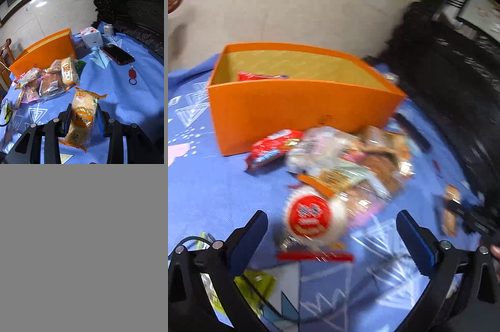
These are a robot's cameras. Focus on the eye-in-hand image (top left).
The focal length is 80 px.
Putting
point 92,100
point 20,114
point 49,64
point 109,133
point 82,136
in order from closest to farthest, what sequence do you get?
point 109,133, point 82,136, point 92,100, point 20,114, point 49,64

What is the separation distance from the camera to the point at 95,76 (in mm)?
218

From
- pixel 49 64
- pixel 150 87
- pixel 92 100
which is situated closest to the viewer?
pixel 92 100

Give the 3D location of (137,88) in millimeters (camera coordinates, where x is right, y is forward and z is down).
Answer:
(140, 160, 14)

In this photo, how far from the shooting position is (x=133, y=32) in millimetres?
261

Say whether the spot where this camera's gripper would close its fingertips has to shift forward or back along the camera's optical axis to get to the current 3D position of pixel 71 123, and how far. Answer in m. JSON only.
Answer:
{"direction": "back", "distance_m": 0.037}

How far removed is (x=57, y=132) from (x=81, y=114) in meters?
0.040

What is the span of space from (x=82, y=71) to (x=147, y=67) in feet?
0.729

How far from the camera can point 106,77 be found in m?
0.205

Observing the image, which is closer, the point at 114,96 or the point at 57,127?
the point at 57,127

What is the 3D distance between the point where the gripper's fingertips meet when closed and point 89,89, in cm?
7.3

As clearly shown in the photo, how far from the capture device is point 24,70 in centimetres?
28.2

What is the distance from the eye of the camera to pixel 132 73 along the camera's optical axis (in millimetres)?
194

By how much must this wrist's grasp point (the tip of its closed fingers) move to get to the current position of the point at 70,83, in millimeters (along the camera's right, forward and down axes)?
(-37, 81, -40)

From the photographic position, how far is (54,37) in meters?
0.388

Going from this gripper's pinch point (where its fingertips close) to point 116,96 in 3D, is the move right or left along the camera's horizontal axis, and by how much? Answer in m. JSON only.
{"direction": "right", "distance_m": 0.072}

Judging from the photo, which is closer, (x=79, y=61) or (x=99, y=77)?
(x=99, y=77)

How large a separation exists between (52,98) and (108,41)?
0.385m

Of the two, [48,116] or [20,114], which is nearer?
[48,116]

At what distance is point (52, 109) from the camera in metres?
0.184

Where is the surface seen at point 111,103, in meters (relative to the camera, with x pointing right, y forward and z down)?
(0.063, 0.154, 0.045)

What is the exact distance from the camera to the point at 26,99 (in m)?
0.207

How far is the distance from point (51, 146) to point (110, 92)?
16.3 centimetres

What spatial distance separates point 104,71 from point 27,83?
0.243m

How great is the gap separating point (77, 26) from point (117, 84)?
560 millimetres

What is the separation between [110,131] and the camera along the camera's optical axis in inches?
2.37

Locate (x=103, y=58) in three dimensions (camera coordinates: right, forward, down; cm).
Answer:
(7.9, 26.7, -8.4)
